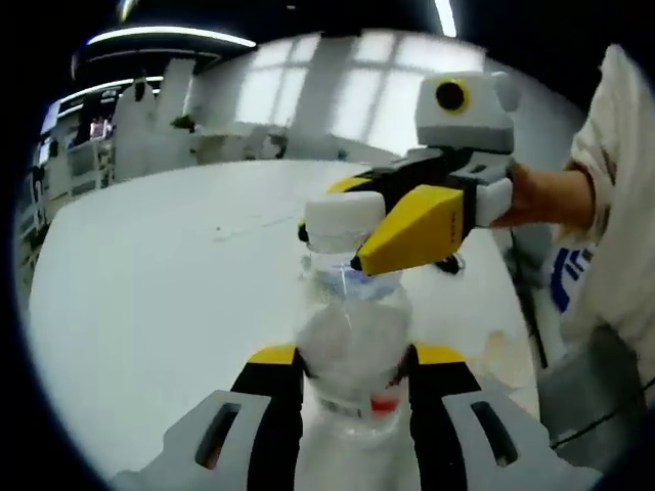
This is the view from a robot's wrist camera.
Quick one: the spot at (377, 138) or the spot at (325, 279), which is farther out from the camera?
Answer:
spot at (377, 138)
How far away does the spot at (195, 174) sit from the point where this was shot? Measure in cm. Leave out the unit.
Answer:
60.1
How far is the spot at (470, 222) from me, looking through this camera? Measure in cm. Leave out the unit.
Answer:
9.3
